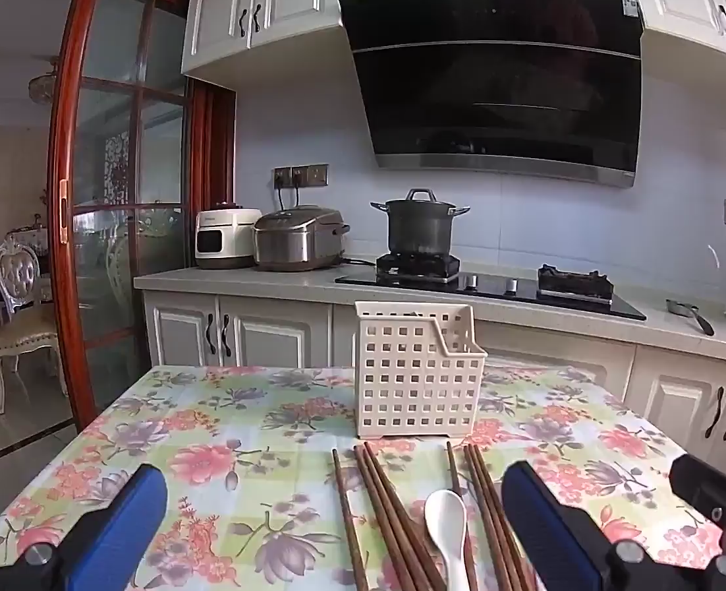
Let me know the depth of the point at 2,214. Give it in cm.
309.5 centimetres.
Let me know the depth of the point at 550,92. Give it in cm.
103.3 centimetres.
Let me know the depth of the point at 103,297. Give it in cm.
133.2 centimetres.
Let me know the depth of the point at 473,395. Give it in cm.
44.9 centimetres.
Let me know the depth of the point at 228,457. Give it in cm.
39.5 centimetres.
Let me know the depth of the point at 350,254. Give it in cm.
160.5 centimetres.
